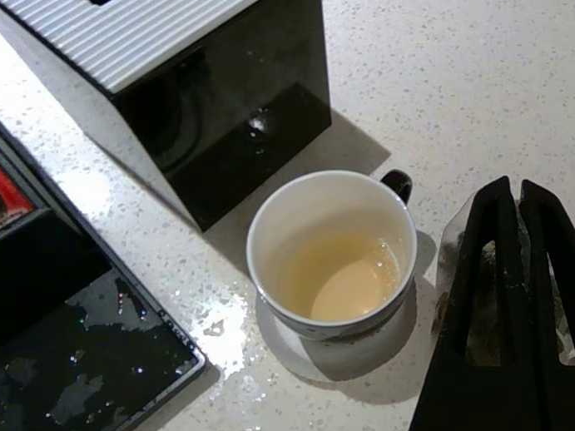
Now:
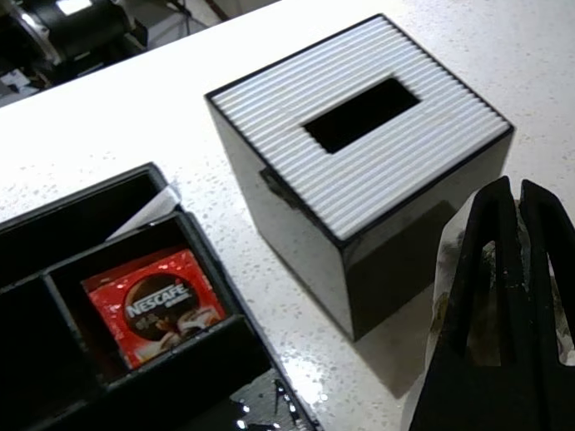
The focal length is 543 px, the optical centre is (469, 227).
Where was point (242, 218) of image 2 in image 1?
[63, 121]
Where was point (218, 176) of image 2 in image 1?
[27, 78]
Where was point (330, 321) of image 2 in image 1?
[175, 215]
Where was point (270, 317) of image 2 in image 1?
[107, 218]
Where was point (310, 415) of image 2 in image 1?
[157, 308]
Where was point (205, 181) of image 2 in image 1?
[15, 85]
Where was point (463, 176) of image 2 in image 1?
[263, 23]
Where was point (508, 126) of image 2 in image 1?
out of view
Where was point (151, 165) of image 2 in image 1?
out of view
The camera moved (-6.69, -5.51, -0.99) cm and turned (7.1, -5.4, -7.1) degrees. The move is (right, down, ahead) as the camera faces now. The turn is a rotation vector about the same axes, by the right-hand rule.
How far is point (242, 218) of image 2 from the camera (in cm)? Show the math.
In image 1: (63, 121)
Lens distortion: too large to triangulate
Depth ≈ 44.4 cm
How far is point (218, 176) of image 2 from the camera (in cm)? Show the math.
In image 1: (27, 78)
Lens distortion: too large to triangulate
Depth ≈ 46.1 cm
